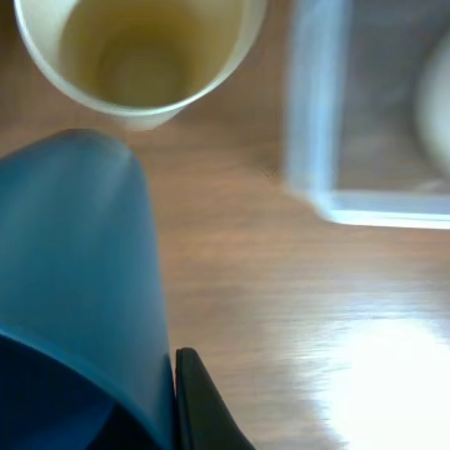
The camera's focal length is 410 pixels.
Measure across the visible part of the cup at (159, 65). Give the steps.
Actual size ≈ 7.7 cm
Edges: (38, 65), (238, 65)
Size in the image = 238 - 38 = 200 px
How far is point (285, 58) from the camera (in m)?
0.324
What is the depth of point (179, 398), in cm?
7.1
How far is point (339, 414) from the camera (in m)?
0.372
